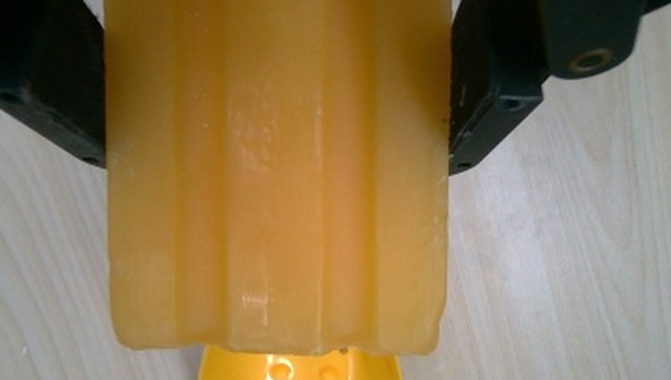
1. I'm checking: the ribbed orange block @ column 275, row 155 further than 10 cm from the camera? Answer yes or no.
No
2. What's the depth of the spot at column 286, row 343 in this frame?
7.6 cm
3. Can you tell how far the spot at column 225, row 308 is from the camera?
7.6 cm
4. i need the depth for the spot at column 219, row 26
7.4 cm
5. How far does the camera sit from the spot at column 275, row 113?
7.3 cm
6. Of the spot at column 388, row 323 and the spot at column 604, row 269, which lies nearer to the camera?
The spot at column 388, row 323
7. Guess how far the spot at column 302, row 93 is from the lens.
7.2 cm
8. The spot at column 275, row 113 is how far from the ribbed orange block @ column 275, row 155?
0.7 cm
